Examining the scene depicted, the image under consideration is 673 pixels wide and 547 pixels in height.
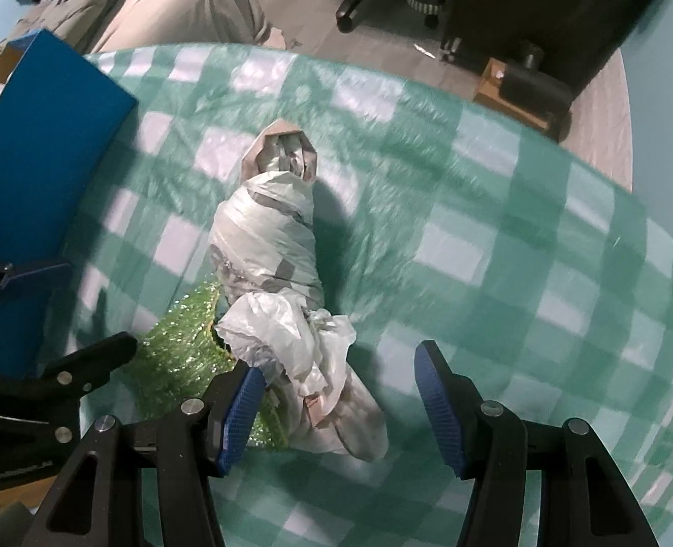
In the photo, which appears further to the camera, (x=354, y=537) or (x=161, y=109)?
(x=161, y=109)

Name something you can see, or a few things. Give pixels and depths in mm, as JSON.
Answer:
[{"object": "worktop", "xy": [532, 265], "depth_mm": 137}]

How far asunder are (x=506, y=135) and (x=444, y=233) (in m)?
0.069

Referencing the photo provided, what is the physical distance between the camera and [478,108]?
0.476ft

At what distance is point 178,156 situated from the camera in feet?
0.562

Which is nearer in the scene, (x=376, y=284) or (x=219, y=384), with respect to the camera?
(x=219, y=384)

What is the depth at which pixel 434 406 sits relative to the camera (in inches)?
3.52

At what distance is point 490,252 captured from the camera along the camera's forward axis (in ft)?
0.462

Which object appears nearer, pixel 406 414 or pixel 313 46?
pixel 406 414

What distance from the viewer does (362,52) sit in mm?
915

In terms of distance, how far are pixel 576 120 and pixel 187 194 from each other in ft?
3.347

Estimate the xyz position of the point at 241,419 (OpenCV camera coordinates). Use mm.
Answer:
(-27, 41, 80)

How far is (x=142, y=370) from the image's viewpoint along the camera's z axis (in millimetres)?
149

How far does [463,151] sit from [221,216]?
123 mm

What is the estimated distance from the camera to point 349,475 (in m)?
0.143

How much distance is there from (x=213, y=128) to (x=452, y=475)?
24.3 cm

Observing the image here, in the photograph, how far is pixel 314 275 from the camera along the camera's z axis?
5.23 inches

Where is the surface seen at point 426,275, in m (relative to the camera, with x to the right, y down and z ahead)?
(0.043, 0.001, 0.145)
